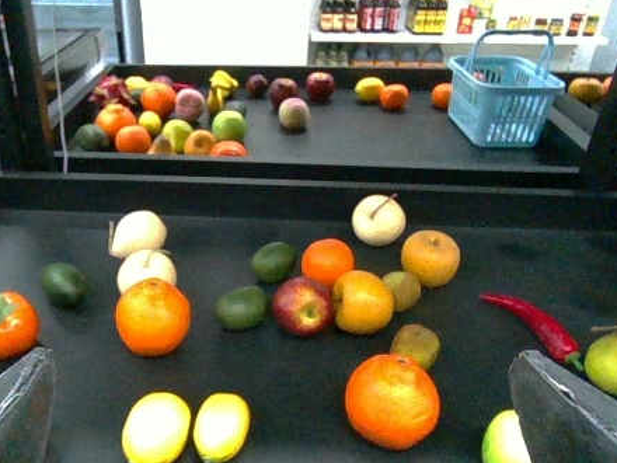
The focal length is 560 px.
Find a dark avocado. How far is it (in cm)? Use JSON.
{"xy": [63, 282], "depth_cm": 80.9}
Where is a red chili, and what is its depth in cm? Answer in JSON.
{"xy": [527, 319], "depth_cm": 78.6}
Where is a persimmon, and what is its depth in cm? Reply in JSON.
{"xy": [0, 326], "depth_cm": 70.0}
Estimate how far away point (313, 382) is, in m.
0.700
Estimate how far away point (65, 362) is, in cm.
73.3
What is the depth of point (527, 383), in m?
0.097
